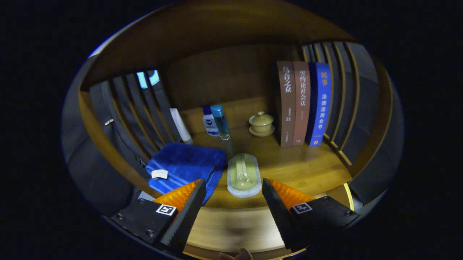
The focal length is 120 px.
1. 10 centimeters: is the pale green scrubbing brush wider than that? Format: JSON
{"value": false}
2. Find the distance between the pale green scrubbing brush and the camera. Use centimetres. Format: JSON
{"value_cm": 21.7}
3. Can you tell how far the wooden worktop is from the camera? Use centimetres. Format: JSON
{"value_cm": 23.7}
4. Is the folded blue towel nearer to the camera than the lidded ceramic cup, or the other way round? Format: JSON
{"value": "folded blue towel"}
